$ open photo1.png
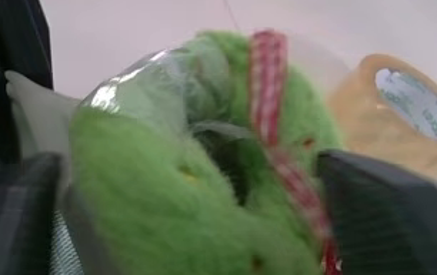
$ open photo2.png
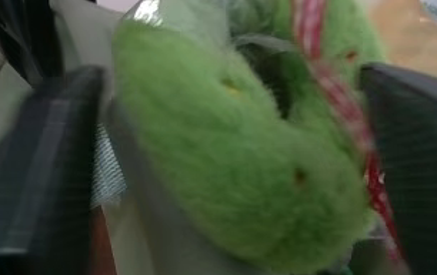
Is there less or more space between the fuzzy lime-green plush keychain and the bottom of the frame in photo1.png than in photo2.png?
less
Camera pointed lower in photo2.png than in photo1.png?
yes
